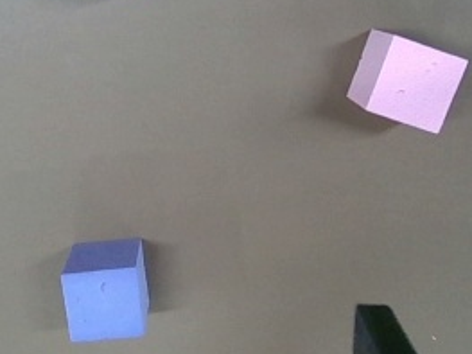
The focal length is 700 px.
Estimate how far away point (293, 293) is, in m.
0.613
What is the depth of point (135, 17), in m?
0.575
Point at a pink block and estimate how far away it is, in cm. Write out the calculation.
Location: (408, 81)
Opposite edges: (359, 65), (452, 98)
Span in pixels = sqrt((452 - 359)^2 + (98 - 65)^2) = 99 px
Physical span: about 7.5 cm
Distance from the camera = focal length * physical span / span in pixels = 700 * 7.5 / 99 = 53.0 cm
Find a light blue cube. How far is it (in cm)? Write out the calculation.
Location: (104, 272)
Opposite edges: (100, 241), (109, 338)
Span in pixels = sqrt((109 - 100)^2 + (338 - 241)^2) = 97 px
Physical span: about 7.9 cm
Distance from the camera = focal length * physical span / span in pixels = 700 * 7.9 / 97 = 57.0 cm
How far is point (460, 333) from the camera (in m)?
0.618
